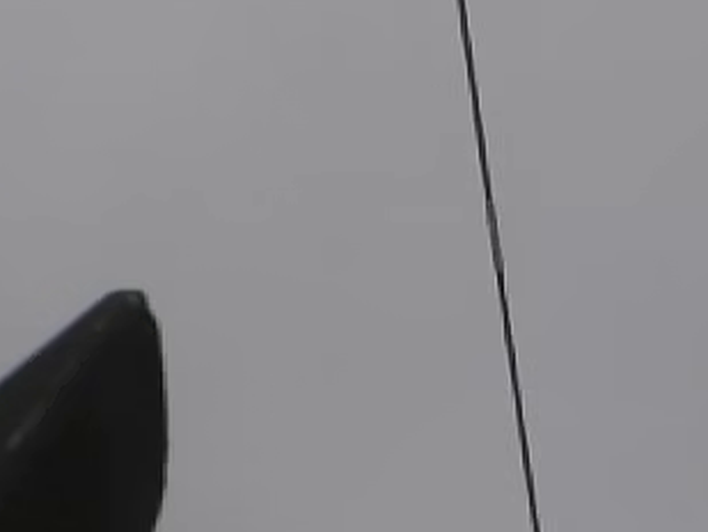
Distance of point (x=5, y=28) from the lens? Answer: Roughly 24.8 in.
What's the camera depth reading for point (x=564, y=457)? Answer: It's roughly 25.7 in from the lens.
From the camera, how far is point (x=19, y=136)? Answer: About 25.7 in.
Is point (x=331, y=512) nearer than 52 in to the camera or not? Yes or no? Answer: Yes
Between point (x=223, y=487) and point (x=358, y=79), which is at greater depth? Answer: Point (x=223, y=487) is further away.
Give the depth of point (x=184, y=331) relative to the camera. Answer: 26.8 in.
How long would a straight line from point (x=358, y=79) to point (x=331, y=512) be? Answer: About 10.7 in, straight-line.
